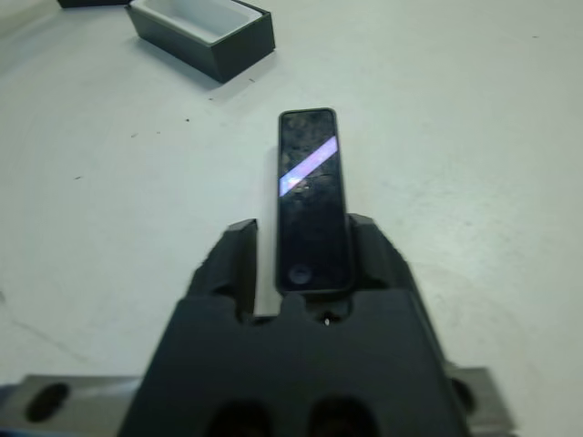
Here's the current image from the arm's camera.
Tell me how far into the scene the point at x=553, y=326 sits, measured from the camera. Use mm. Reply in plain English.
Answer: Somewhere near 89 millimetres.
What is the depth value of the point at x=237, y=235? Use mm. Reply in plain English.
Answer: About 93 millimetres from the camera.
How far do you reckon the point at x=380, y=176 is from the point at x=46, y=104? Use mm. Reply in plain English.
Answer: My estimate is 217 millimetres.
